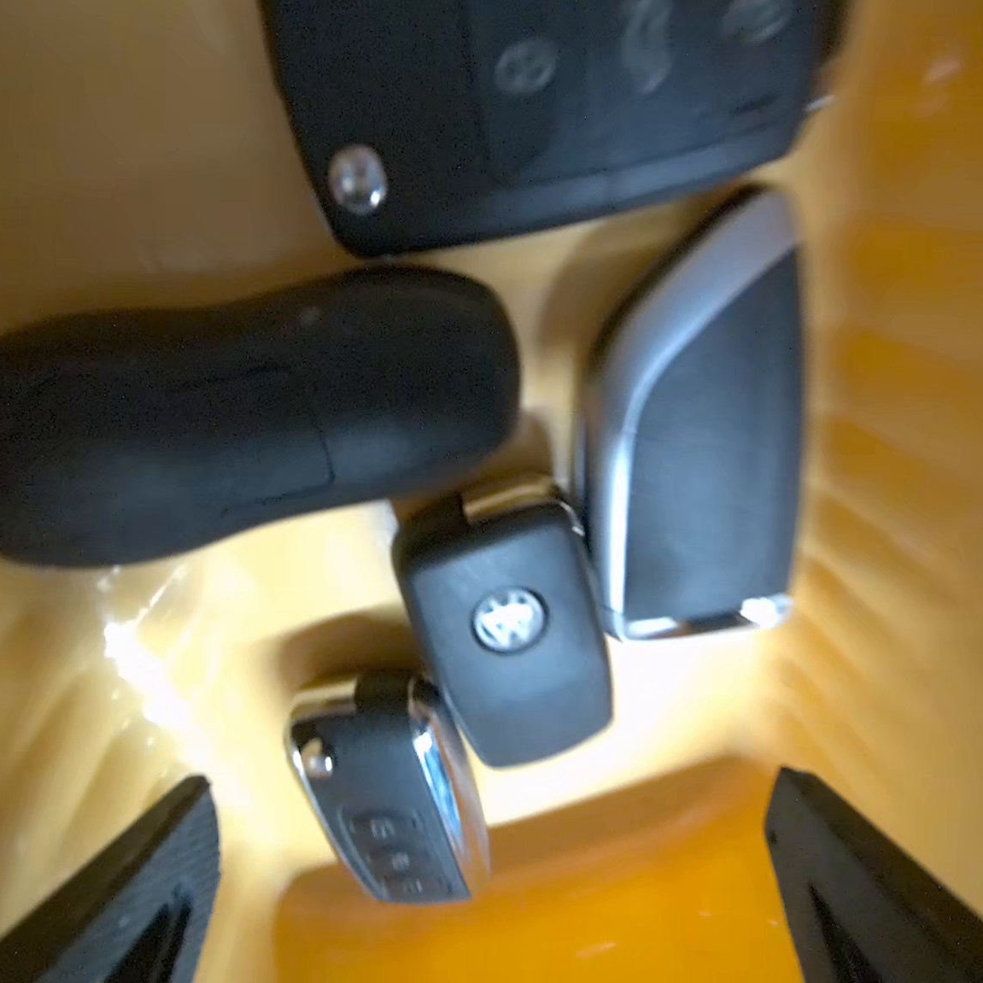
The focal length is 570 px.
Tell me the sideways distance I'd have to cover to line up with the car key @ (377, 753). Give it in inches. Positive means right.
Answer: -0.8
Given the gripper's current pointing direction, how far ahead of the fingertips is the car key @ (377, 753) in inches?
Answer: 0.6
